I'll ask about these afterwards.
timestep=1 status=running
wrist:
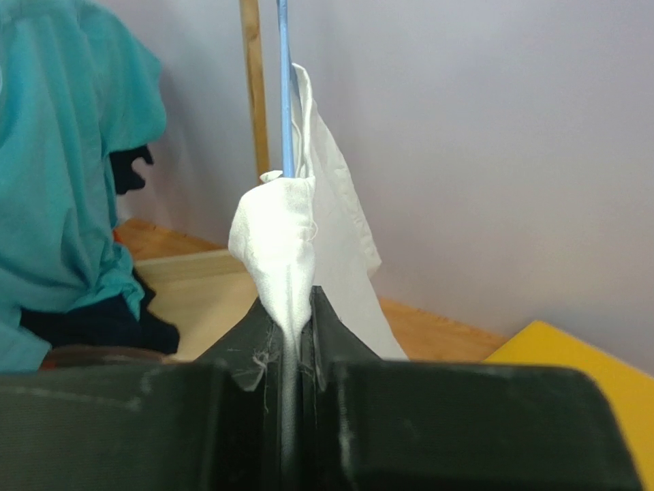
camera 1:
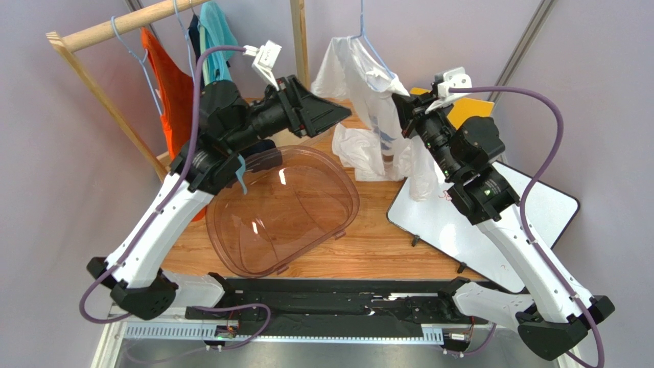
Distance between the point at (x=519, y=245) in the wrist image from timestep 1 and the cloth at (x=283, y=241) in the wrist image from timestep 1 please 22.7 in
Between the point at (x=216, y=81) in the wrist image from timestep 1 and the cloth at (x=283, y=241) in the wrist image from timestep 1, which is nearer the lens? the cloth at (x=283, y=241) in the wrist image from timestep 1
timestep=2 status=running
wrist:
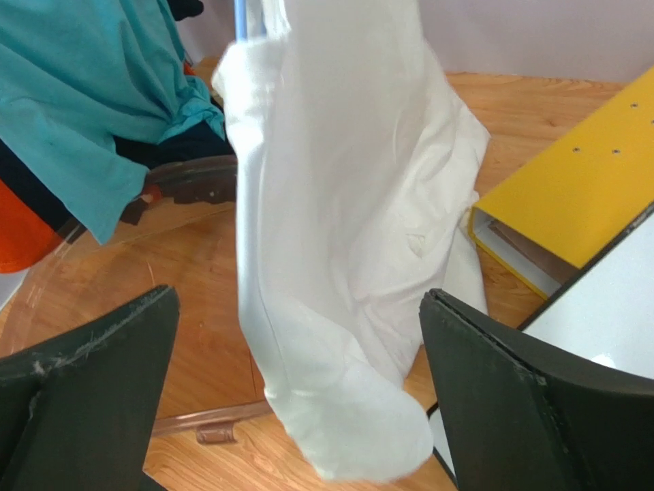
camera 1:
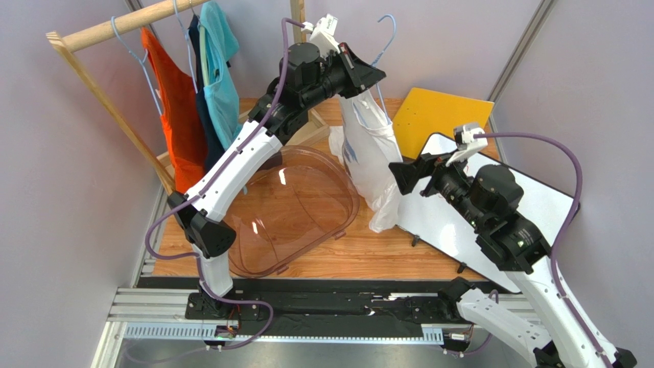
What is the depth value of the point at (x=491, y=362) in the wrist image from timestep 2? 3.7 in
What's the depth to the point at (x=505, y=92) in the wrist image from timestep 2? 26.1 in
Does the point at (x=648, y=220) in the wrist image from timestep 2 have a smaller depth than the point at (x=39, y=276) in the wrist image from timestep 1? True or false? true
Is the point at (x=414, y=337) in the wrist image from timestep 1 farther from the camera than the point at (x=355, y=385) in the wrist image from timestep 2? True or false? true
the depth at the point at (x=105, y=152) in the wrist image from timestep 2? 20.6 in
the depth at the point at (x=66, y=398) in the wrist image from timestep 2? 3.0 in
